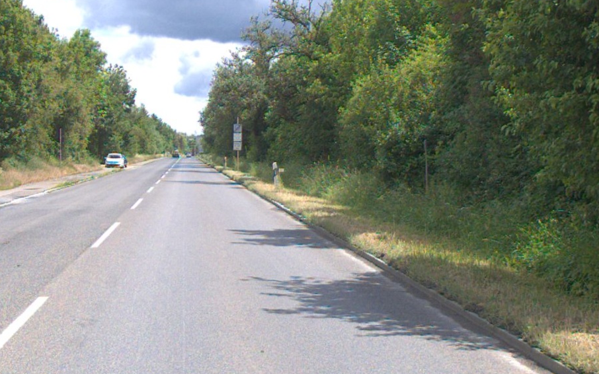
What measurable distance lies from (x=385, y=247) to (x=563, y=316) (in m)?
6.49

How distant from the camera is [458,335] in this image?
9469 millimetres

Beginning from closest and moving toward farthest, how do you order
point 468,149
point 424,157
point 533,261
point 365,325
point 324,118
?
point 365,325, point 533,261, point 468,149, point 424,157, point 324,118

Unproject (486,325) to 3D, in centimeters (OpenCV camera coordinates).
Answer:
(170, 120, 996)

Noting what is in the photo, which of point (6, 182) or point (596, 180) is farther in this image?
point (6, 182)

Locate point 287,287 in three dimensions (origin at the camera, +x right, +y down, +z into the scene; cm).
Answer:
(-14, 111, 1248)

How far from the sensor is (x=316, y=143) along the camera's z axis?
54.5m

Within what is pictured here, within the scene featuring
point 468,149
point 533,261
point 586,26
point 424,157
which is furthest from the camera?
point 424,157

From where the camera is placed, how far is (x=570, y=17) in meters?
12.0

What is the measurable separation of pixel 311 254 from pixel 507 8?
5.35 m

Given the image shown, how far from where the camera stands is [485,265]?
14383 mm

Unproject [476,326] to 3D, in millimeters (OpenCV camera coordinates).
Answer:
(1612, 1221, 10009)

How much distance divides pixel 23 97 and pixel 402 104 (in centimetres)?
2797

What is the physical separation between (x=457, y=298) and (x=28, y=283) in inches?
197

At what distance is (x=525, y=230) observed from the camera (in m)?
17.0

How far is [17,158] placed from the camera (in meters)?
61.3

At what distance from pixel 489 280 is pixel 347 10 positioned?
37165 mm

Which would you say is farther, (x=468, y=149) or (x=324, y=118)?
(x=324, y=118)

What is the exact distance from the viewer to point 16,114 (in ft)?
177

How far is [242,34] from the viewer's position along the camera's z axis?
190 feet

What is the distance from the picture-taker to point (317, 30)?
180 ft

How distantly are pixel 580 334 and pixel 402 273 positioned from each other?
5719 millimetres

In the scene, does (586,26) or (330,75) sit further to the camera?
(330,75)
